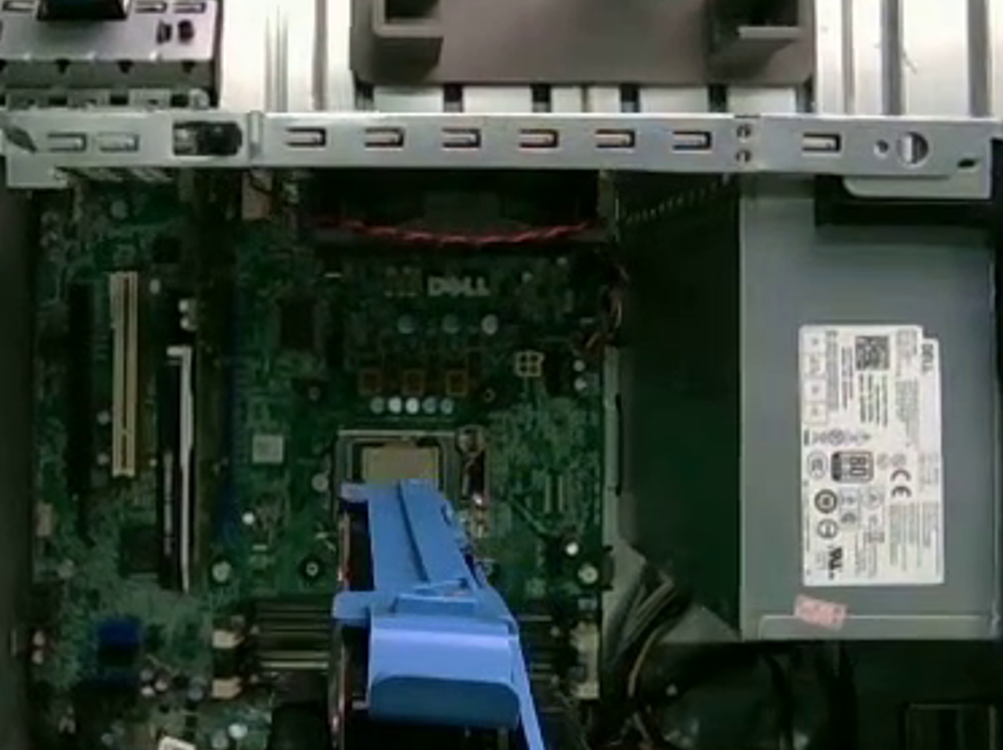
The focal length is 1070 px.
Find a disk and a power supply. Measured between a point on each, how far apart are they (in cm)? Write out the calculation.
Disk: pixel (431, 651), depth ≈ 12.7 cm
Power supply: pixel (856, 447), depth ≈ 31.6 cm
Difference across the image ≈ 14.0 cm
Depth difference = 31.6 - 12.7 = 18.9 cm
Straight-line distance = √(difference across the image² + depth difference²) = √(14.0² + 18.9²) = 23.5 cm
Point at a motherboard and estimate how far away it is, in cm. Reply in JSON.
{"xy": [305, 420], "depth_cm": 45.4}
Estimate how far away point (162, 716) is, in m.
0.444
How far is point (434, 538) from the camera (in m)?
0.182
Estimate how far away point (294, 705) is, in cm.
14.1
